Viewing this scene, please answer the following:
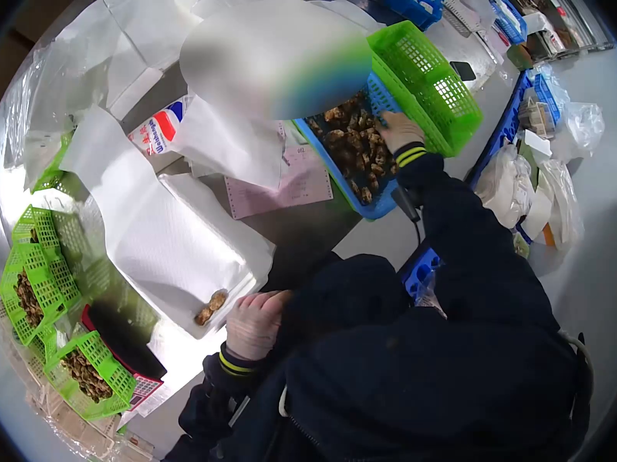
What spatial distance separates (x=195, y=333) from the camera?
43.5 cm

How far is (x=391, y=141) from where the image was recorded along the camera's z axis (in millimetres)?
416

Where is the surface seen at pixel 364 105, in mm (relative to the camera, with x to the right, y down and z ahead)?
(136, -303, 504)

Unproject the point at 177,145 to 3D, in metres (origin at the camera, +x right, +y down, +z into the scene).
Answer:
(-0.285, -0.186, 0.435)

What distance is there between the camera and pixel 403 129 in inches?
15.22

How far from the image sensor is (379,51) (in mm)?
462

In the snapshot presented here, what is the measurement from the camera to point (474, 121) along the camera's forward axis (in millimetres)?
474

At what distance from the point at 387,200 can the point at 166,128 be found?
1.725 feet

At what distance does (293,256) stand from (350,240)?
1.840 feet

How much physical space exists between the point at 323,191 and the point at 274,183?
0.118 metres

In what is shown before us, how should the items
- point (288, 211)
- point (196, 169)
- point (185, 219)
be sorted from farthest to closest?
point (288, 211)
point (196, 169)
point (185, 219)

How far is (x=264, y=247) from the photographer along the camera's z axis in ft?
1.642

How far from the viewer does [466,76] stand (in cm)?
58.9

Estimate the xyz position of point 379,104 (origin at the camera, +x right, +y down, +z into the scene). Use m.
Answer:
(0.167, -0.299, 0.486)

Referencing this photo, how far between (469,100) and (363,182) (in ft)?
1.357

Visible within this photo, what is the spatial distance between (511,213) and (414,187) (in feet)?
4.941

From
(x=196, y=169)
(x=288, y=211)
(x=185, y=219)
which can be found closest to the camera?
(x=185, y=219)

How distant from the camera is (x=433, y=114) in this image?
534 mm

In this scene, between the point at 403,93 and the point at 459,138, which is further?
the point at 459,138

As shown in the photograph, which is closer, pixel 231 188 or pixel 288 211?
pixel 231 188

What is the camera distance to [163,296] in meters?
0.420

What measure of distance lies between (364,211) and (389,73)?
31.7 centimetres

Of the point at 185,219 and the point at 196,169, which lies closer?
the point at 185,219
